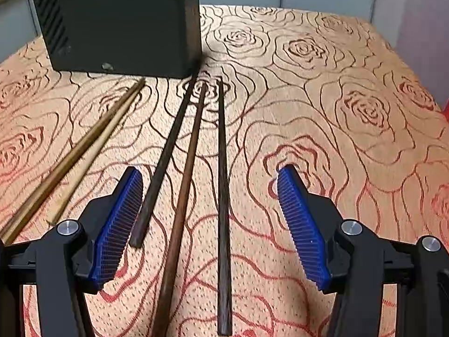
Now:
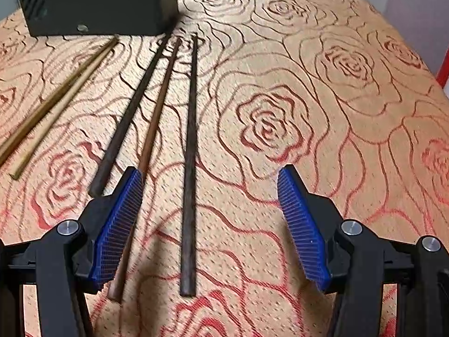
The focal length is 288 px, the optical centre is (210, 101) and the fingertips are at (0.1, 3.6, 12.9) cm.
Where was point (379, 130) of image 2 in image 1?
[393, 178]
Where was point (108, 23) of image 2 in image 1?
[134, 64]
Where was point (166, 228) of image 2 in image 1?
[203, 276]
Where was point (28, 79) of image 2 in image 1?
[55, 119]
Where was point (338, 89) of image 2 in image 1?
[356, 138]
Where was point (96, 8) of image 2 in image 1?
[122, 49]
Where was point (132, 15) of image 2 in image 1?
[158, 58]
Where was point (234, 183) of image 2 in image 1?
[263, 234]
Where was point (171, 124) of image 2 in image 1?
[203, 176]
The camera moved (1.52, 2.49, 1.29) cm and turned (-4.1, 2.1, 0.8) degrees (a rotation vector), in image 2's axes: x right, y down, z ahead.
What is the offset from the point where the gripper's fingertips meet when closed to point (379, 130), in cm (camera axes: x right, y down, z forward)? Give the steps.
Same point in image 1: (393, 178)
Lens distortion: too large to triangulate
Estimated depth ≈ 18.9 cm
Right of the camera ≈ 12.7 cm
Down from the camera ≈ 2.2 cm
Offset = (right, down, depth) - fingertips = (12.7, 2.2, 18.9) - (0.1, 3.6, 12.9) = (12.6, -1.4, 6.0) cm
Would closing now pinch that exact spot? no
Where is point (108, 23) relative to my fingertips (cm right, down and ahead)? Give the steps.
Same point in image 1: (134, 64)
Lens distortion: too large to triangulate
Estimated depth ≈ 31.0 cm
Right of the camera ≈ -11.7 cm
Down from the camera ≈ -9.1 cm
Offset = (right, down, depth) - fingertips = (-11.7, -9.1, 31.0) - (0.1, 3.6, 12.9) = (-11.8, -12.7, 18.1) cm
Would closing now pinch that exact spot? no
